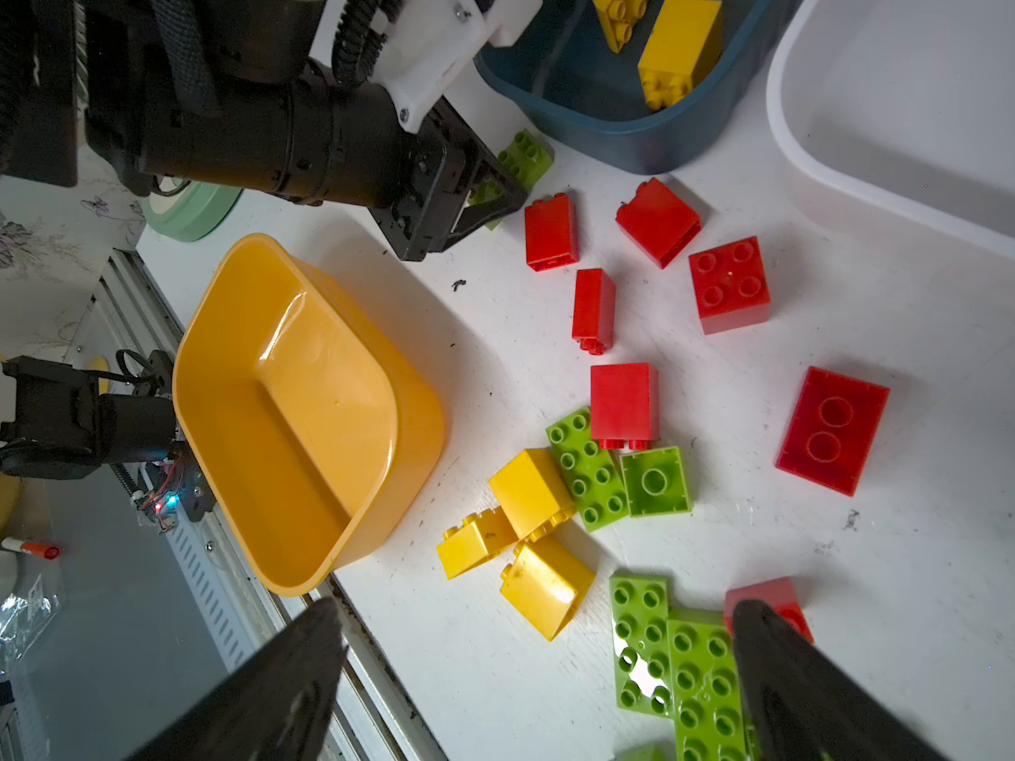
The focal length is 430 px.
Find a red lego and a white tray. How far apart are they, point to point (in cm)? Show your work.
Red lego: at (840, 405), depth: about 19.9 cm
White tray: at (950, 115), depth: about 20.6 cm
Offset across the image: about 14.3 cm
Depth offset = 20.6 - 19.9 = 0.7 cm
Total distance = sqrt(offset across the image^2 + depth offset^2) = sqrt(14.3^2 + 0.7^2) = 14.3 cm
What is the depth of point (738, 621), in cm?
9.6
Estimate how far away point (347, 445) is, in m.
0.35
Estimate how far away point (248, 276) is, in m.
0.36
